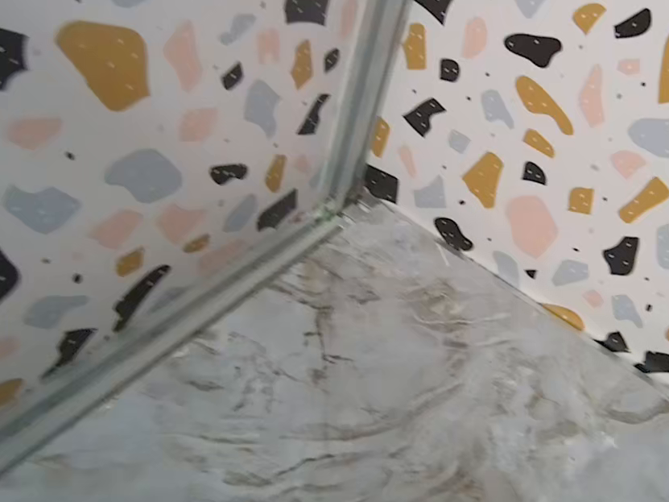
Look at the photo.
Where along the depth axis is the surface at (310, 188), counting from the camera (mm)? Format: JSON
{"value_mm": 592}
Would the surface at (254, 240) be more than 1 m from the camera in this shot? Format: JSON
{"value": false}
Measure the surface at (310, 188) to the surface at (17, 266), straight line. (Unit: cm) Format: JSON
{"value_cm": 28.2}
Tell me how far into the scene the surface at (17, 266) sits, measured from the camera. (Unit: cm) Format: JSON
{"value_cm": 36.4}
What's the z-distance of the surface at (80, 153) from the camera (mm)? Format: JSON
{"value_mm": 355}
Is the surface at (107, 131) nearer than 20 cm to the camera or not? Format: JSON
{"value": false}
